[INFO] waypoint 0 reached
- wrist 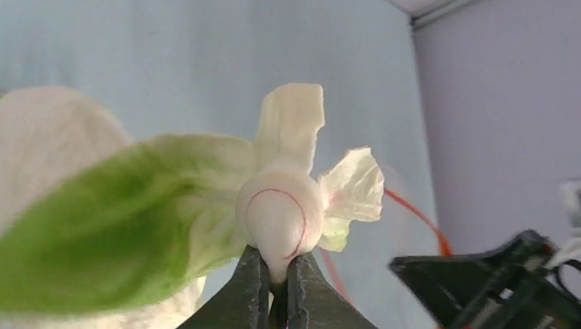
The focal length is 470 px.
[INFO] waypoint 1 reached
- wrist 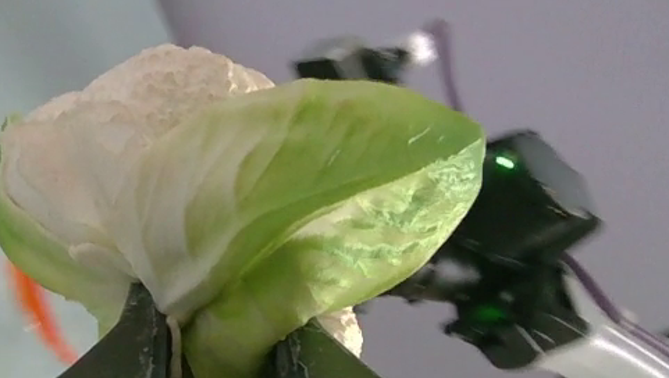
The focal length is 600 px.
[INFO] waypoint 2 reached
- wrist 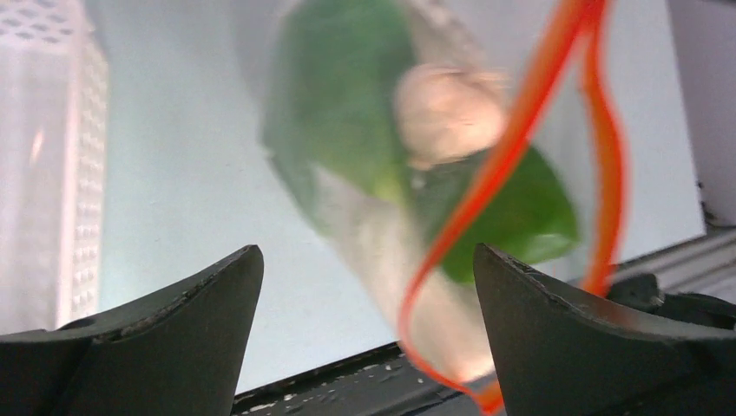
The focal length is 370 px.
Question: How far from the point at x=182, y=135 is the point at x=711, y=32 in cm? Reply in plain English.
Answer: The actual distance between the point at x=711, y=32 and the point at x=182, y=135 is close to 71.3 cm.

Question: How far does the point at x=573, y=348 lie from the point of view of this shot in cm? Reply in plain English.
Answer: The distance between the lens and the point at x=573, y=348 is 7.7 cm.

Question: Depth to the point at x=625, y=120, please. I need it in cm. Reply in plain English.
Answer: The point at x=625, y=120 appears at a camera distance of 48.6 cm.

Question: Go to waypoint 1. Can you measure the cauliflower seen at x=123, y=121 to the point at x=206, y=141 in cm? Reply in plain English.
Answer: The point at x=206, y=141 lies at a distance from the cauliflower seen at x=123, y=121 of about 2.7 cm.

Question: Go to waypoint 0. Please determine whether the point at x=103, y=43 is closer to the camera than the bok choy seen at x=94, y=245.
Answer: no

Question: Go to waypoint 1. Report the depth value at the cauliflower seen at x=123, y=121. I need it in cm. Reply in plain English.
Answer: The z-distance from the camera to the cauliflower seen at x=123, y=121 is 12.0 cm.

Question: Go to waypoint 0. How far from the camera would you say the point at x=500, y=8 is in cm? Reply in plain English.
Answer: The depth at the point at x=500, y=8 is 91.6 cm.

